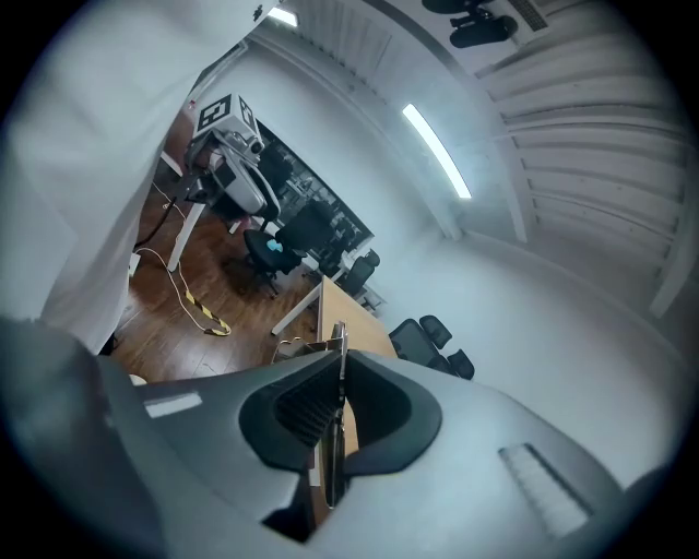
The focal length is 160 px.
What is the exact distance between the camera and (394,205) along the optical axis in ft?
7.461

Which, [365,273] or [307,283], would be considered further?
[307,283]

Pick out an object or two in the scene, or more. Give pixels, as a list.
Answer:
- clip (340, 347)

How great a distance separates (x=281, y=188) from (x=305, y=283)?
4.858 feet

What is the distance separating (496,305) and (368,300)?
4.633 ft

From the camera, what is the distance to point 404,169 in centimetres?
171.1

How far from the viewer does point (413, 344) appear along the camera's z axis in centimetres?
113.3

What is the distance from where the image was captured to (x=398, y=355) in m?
1.122

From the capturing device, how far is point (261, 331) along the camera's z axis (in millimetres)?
1091

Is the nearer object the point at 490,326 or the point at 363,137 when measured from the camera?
the point at 490,326

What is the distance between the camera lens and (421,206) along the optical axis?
7.519 ft

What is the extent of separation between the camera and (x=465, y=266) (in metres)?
1.637

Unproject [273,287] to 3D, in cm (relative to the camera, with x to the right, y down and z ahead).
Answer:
(-69.6, 10.1, 143.8)

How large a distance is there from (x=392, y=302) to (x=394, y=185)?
1.693 metres

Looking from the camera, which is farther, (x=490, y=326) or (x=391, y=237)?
(x=391, y=237)

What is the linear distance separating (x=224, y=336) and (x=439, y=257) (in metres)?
2.386

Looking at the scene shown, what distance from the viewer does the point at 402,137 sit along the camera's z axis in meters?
1.444

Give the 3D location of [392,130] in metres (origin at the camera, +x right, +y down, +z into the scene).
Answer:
(0.480, -1.611, 1.422)
